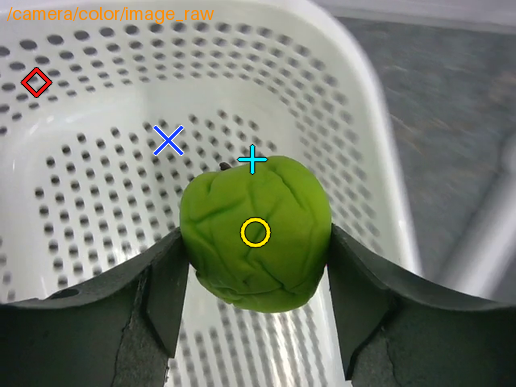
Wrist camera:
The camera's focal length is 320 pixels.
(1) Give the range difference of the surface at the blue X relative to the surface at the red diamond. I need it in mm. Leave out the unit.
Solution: 51
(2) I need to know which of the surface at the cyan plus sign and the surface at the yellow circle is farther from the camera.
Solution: surface at the cyan plus sign
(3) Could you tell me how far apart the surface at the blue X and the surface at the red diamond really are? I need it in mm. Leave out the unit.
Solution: 80
